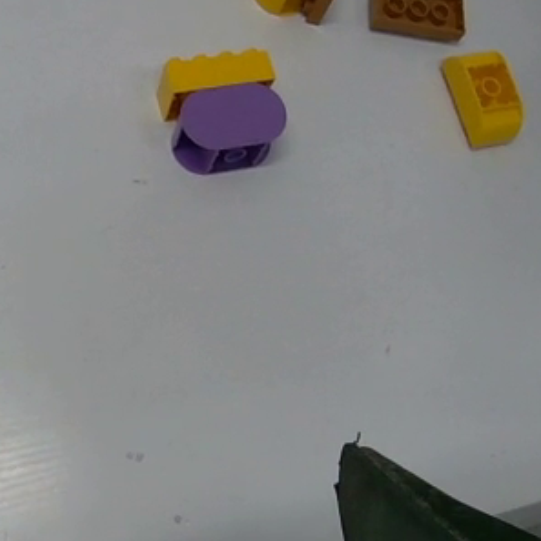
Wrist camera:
[request] If the image is cropped to the columns between its right edge and the yellow lego at (479,79)'s center, is the purple rounded brick at (228,124)'s center inside the crop?
[reply] no
[request] Suppose a caption reads 'the yellow lego at (479,79) appears on the right side of the purple rounded brick at (228,124)'. Is the caption in error?
[reply] no
